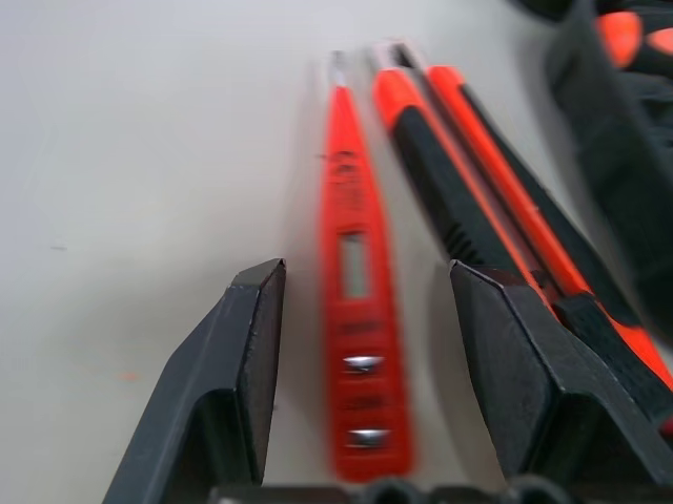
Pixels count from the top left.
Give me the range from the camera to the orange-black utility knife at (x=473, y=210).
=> Approximately 4.1 inches
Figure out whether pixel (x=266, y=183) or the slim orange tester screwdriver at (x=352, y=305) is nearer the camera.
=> The slim orange tester screwdriver at (x=352, y=305)
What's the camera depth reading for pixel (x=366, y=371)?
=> Approximately 3.3 inches
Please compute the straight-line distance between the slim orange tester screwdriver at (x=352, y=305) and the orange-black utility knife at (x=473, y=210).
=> Approximately 1.6 inches
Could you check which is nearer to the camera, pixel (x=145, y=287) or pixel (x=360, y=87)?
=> Pixel (x=145, y=287)
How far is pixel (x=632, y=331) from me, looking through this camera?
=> Approximately 3.7 inches
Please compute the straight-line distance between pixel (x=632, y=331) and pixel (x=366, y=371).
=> Approximately 2.5 inches
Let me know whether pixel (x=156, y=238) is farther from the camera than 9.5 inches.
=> No
